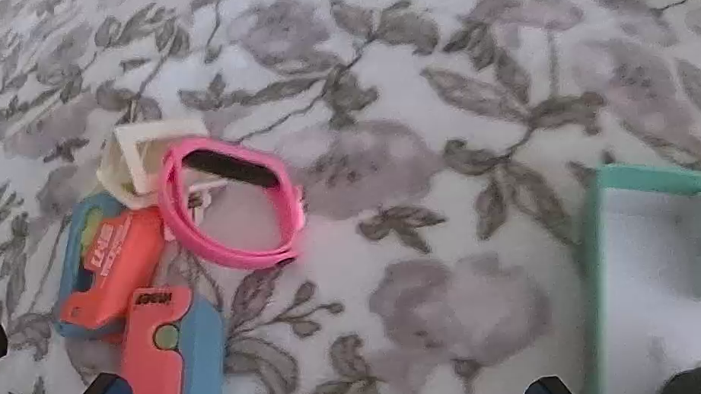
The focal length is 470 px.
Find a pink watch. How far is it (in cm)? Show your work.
Pixel: (208, 155)
Endpoints: (157, 189), (304, 219)
Span in pixels = √((304 − 157)² + (219 − 189)²) = 150 px
Physical span ≈ 5.9 cm
Distance from the camera = focal length × physical span ÷ span in pixels = 470 × 5.9 ÷ 150 = 18.5 cm
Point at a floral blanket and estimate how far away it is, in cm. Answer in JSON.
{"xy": [444, 76], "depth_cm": 22.3}
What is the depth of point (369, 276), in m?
0.181
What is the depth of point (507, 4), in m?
0.242
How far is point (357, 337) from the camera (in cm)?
17.1
